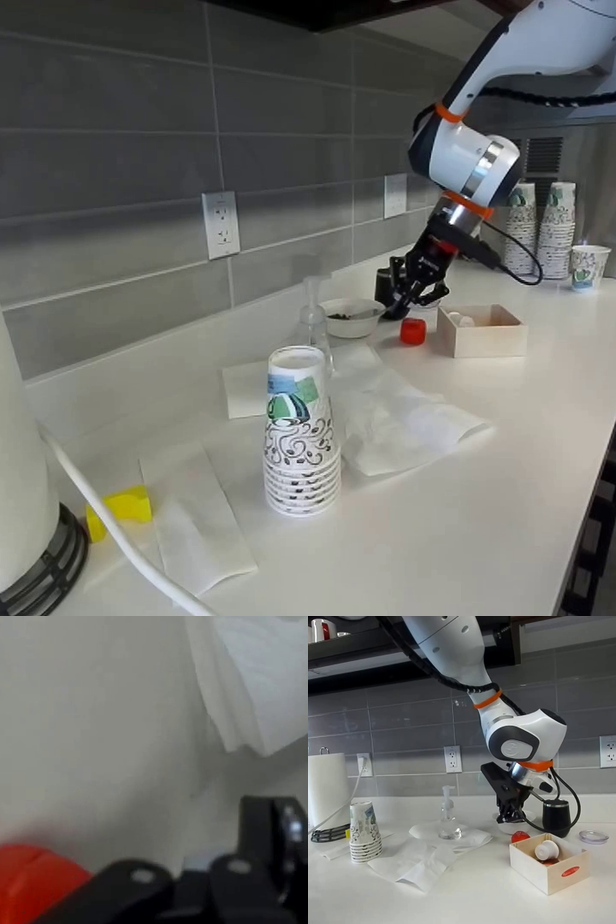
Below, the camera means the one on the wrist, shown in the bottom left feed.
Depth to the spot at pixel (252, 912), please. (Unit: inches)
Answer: 4.2 in
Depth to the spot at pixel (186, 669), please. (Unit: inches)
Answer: 9.6 in
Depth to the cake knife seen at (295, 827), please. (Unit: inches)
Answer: 5.8 in
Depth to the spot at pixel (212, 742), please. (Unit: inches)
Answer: 10.2 in
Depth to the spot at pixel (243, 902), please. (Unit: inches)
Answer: 4.5 in
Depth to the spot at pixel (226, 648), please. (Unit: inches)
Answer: 9.6 in
